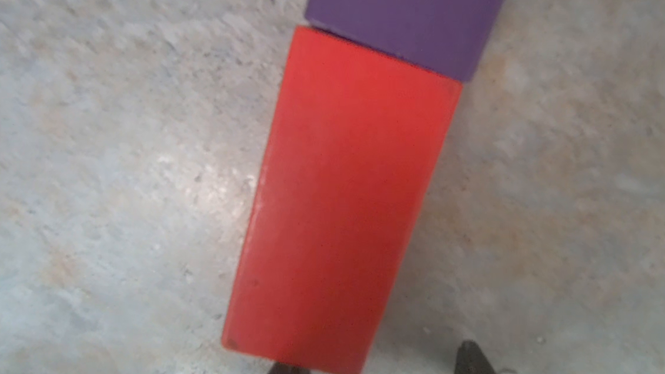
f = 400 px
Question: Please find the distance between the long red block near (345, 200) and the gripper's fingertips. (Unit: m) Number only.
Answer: 0.046

